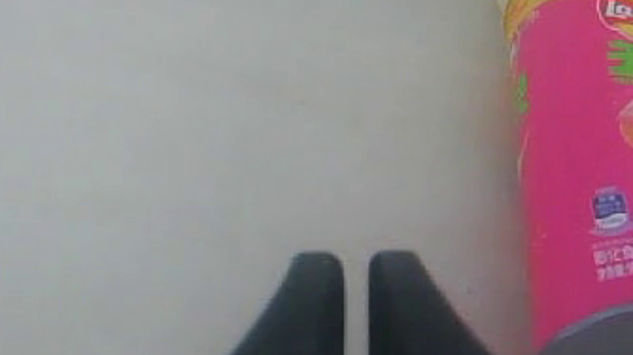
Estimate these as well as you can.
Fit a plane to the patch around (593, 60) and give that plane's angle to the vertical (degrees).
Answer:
74 deg
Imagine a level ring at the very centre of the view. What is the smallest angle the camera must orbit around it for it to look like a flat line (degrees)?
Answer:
43 deg
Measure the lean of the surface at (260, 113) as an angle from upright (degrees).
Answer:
90 deg
